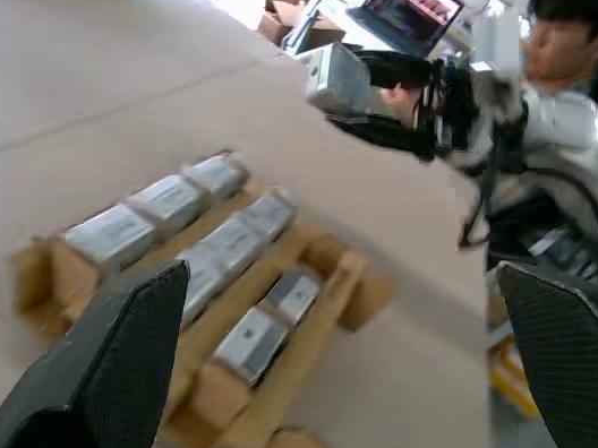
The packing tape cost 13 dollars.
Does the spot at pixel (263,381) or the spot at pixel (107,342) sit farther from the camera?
Farther: the spot at pixel (263,381)
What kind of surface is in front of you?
A plain, light greyish-beige tabletop
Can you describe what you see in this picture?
Small silvery-white boxes sit in rows between cardboard dividers on a pale table, while a black and white robot arm holds another one up near a person at the right.
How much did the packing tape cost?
The packing tape cost 13 dollars.
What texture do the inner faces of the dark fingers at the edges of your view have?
Fine ridges
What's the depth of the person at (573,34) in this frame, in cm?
Close to 87.7 cm.
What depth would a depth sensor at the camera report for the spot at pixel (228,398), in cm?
Depth: 20.1 cm.
